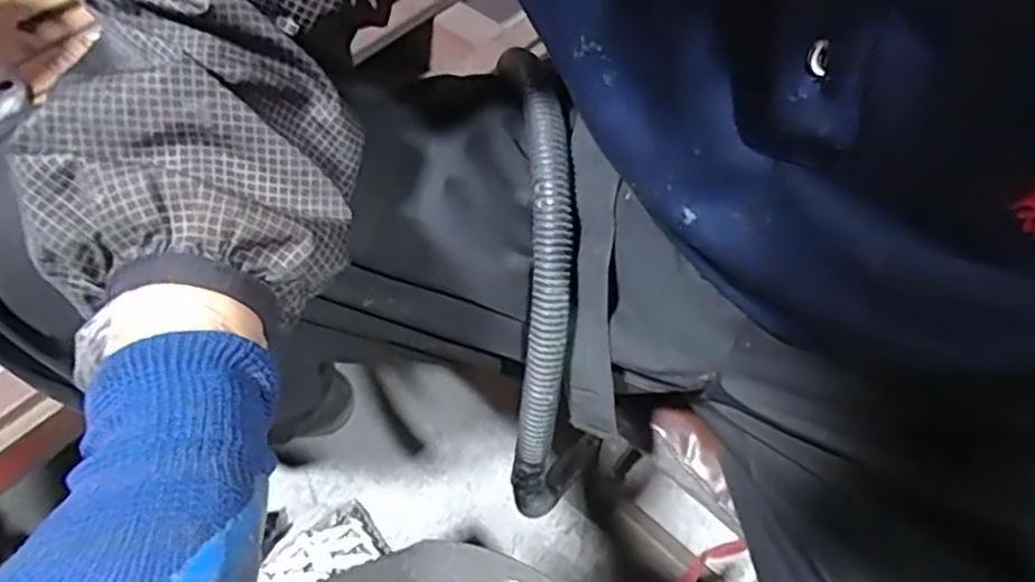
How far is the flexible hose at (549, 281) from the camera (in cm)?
40.9
